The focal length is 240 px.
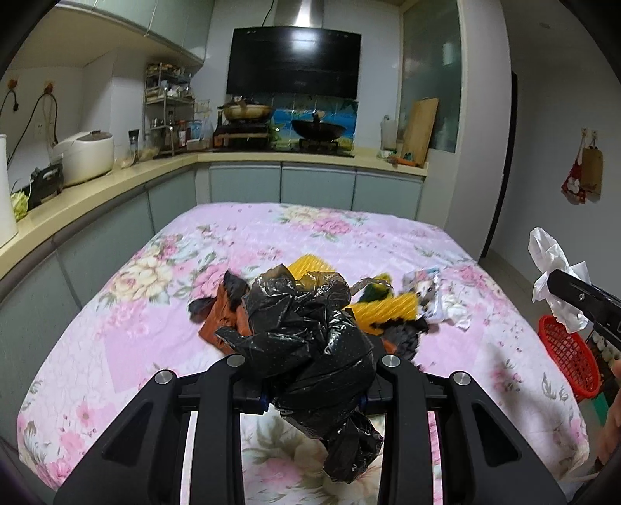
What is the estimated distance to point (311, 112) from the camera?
4.621 feet

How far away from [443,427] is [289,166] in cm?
114.1

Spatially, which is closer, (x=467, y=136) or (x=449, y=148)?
(x=467, y=136)

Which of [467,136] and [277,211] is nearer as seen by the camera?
[277,211]

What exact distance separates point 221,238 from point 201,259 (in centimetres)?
7.5

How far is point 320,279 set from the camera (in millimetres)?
98

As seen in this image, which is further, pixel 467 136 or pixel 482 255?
pixel 482 255

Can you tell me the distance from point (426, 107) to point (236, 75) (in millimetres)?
1157

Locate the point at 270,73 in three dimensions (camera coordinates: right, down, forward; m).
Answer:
(-0.251, -1.160, 1.160)

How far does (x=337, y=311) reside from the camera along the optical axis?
0.086m

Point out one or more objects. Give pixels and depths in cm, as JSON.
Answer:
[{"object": "printed packet", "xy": [425, 295], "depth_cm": 26.5}, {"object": "orange scrap", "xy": [223, 315], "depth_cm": 19.6}, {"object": "crumpled black plastic bag", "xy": [311, 350], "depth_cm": 7.1}, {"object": "flowered pink table cover", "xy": [155, 336], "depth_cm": 20.5}]

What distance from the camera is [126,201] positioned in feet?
1.772

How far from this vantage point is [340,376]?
6.7 centimetres

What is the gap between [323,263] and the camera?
0.803 ft

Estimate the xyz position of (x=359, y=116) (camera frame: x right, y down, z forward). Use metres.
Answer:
(0.338, -0.979, 1.425)

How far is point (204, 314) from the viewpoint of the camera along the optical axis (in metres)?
0.238

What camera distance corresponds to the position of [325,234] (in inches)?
17.82

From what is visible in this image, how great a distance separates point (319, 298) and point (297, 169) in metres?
1.082
